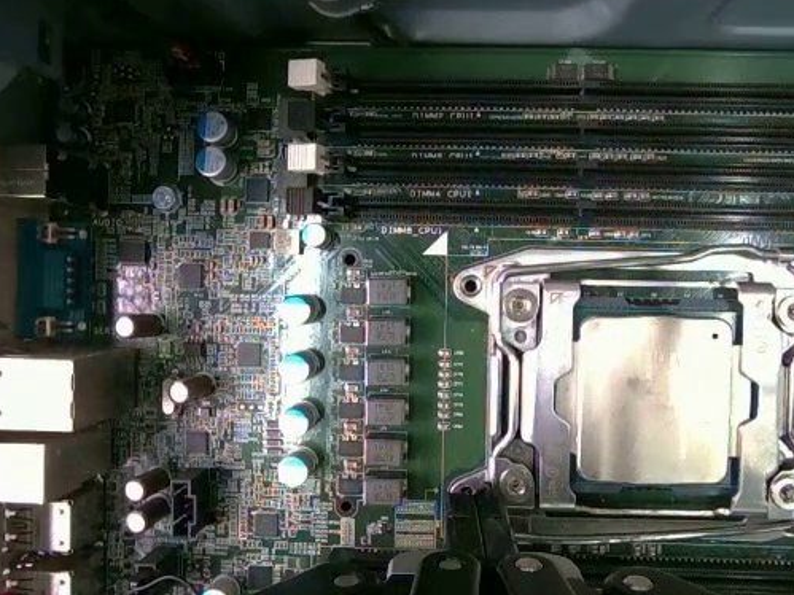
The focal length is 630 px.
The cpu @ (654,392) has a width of 3.9 cm.
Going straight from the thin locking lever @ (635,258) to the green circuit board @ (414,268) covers 5.7 cm.
